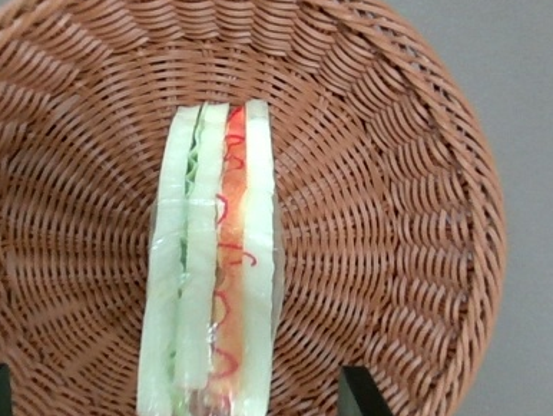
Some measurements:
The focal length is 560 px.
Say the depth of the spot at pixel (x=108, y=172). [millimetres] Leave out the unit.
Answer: 289
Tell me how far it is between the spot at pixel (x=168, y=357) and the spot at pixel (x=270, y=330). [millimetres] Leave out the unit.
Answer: 40
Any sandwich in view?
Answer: Yes
